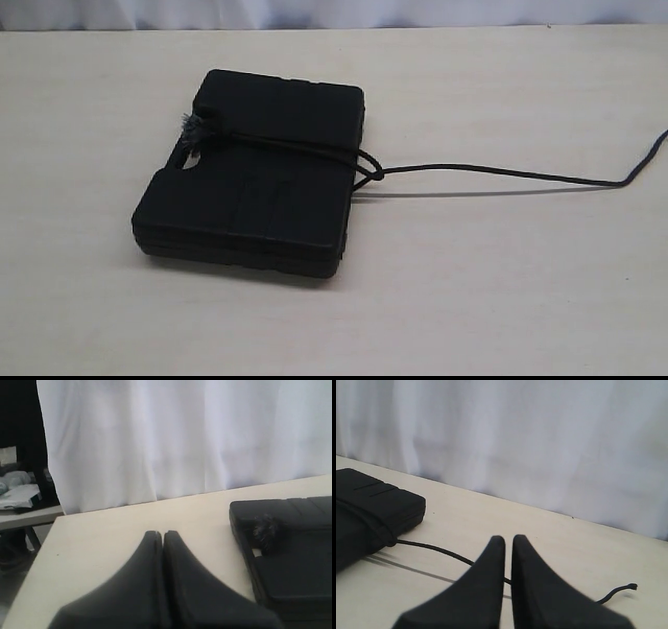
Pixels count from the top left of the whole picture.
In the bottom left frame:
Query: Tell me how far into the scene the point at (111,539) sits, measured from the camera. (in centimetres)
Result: 56.6 cm.
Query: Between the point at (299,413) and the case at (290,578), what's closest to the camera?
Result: The case at (290,578).
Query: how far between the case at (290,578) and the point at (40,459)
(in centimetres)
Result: 65.9 cm.
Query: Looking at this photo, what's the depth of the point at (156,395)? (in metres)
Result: 0.589 m.
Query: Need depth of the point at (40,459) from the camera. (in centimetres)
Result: 70.5 cm.
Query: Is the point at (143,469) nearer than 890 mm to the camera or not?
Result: Yep.
